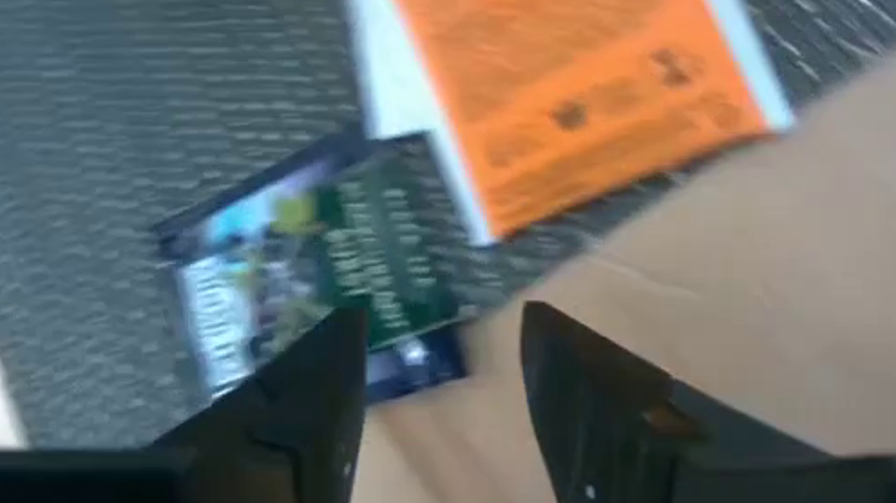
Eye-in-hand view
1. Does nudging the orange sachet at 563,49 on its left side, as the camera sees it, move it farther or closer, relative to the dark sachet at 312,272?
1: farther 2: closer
1
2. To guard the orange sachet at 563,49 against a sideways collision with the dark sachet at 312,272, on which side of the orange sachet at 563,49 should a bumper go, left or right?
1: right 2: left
2
